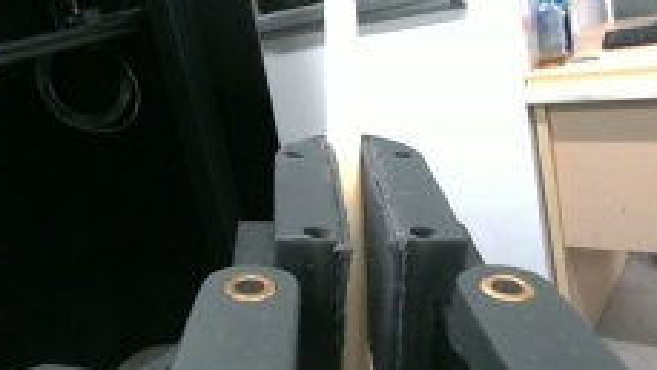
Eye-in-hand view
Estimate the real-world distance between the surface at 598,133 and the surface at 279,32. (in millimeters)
839 mm
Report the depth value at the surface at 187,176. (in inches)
66.5 in
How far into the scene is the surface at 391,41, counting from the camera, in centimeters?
149.9 cm
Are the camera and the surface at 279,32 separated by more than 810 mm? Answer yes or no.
yes
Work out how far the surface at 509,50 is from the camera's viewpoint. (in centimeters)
134.9 cm
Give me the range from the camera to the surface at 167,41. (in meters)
1.517 m
